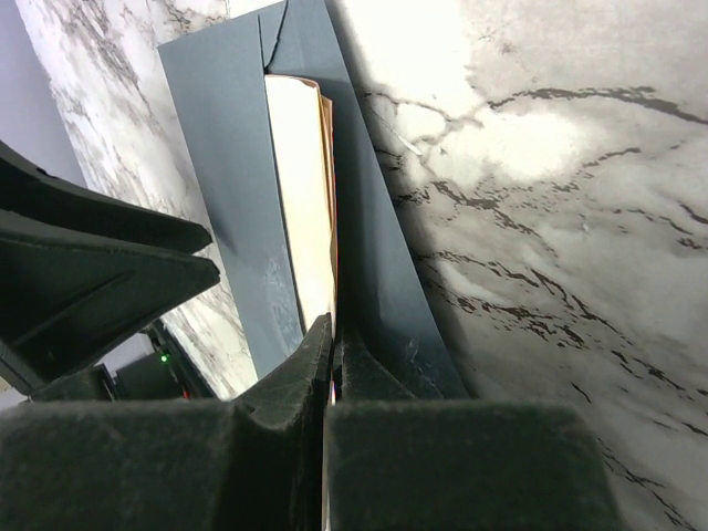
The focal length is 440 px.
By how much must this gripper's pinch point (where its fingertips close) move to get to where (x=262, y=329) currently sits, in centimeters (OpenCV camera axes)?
(-4.1, 1.0, 6.5)

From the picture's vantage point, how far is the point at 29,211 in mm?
196

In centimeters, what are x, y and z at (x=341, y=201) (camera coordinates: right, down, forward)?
(-0.5, -1.9, 12.1)

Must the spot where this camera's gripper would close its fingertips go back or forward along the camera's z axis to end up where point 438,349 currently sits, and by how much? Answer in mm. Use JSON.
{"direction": "back", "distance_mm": 36}

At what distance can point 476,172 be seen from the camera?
87 millimetres

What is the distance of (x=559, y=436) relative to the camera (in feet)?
0.10

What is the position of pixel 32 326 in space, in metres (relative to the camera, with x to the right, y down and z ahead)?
(-0.127, 0.023, 0.167)

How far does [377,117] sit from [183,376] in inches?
18.27

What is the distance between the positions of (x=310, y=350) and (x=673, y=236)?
0.261ft

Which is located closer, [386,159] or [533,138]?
[533,138]

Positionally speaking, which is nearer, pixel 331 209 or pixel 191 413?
pixel 191 413

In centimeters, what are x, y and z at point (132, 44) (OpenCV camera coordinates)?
(-11.4, -11.3, 21.6)

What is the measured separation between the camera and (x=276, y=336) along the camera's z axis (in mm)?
202

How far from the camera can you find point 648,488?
84mm

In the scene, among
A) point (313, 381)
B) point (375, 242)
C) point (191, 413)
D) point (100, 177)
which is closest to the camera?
point (191, 413)

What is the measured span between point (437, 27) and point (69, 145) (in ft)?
2.13

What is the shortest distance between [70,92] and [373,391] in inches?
18.35

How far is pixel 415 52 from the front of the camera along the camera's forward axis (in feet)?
0.28

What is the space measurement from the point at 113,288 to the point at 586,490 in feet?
0.62

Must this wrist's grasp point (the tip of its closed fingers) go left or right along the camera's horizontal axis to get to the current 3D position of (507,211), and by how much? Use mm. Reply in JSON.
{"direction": "right", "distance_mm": 35}

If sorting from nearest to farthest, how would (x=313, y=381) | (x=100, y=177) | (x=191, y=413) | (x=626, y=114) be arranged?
1. (x=191, y=413)
2. (x=626, y=114)
3. (x=313, y=381)
4. (x=100, y=177)

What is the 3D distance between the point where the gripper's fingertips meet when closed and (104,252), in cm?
10.1

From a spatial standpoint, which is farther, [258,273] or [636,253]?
[258,273]

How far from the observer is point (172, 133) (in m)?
0.22

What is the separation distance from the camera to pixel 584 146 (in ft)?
0.22

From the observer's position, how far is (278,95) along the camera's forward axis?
124 millimetres

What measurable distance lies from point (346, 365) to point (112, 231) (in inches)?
6.70
